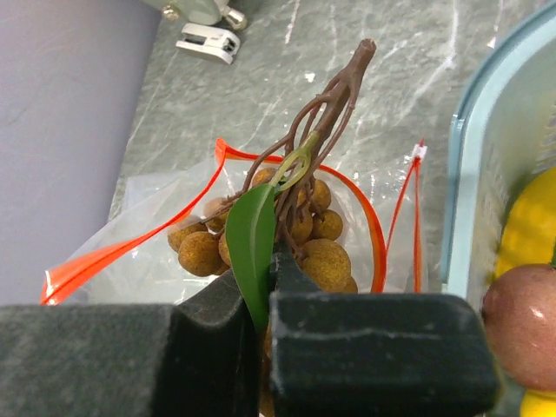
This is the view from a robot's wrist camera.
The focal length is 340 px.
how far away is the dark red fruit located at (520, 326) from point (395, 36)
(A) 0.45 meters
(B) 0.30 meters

B

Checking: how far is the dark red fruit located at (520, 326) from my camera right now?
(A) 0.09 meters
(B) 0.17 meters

B

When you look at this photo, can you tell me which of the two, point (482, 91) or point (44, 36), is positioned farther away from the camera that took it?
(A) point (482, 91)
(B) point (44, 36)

B

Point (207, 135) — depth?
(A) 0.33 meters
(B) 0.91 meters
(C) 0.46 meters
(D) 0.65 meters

C

